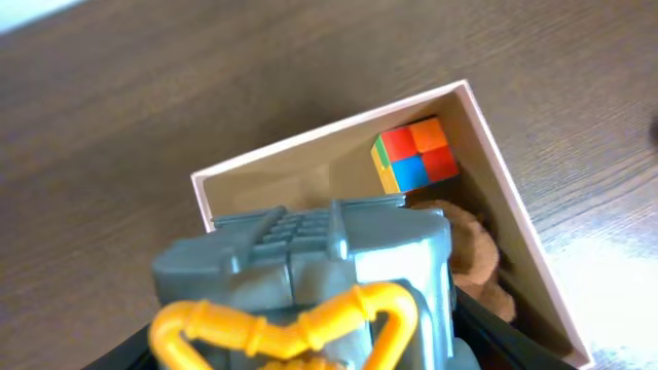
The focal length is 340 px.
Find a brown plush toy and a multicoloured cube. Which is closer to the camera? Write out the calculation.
Brown plush toy: at (474, 257), depth ~ 21.1 cm
Multicoloured cube: at (412, 155), depth ~ 25.7 cm
Depths: 21.1 < 25.7
Closer: brown plush toy
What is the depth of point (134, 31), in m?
0.33
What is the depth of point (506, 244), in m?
0.23
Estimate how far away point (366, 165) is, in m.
0.31
